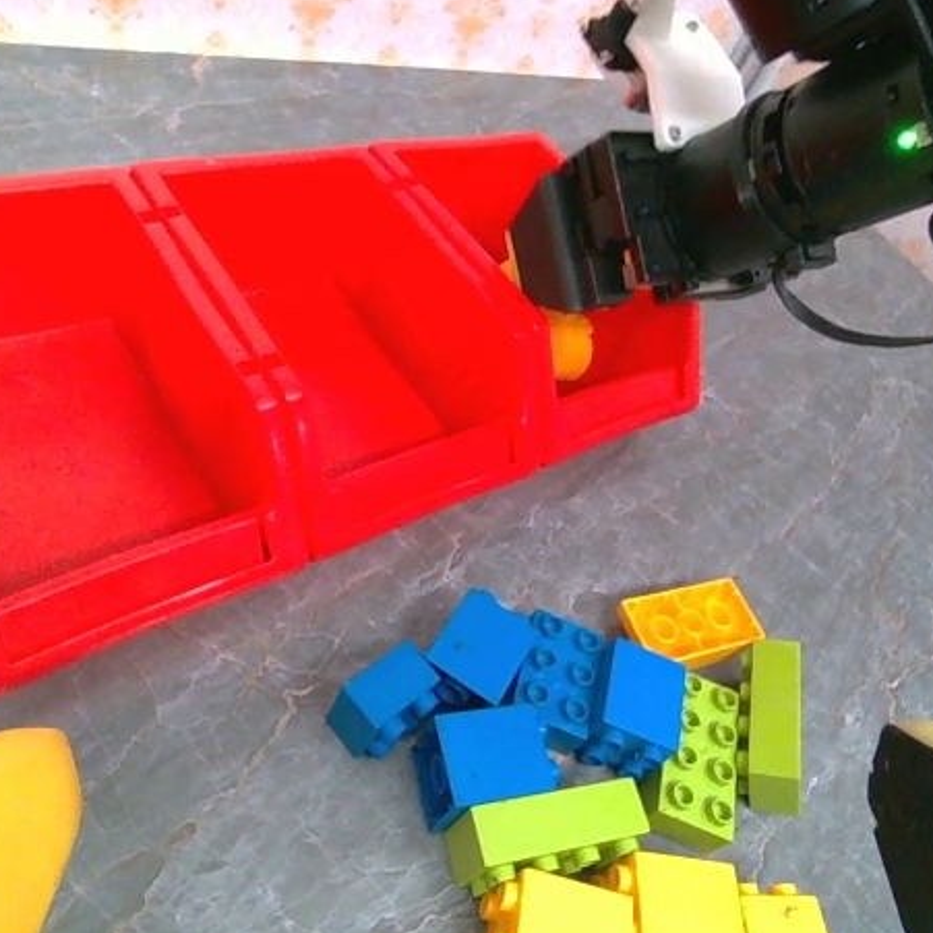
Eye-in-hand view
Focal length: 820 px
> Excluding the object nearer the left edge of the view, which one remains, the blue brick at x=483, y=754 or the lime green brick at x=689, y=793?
the lime green brick
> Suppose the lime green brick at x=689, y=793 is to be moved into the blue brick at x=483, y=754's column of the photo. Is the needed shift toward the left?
yes
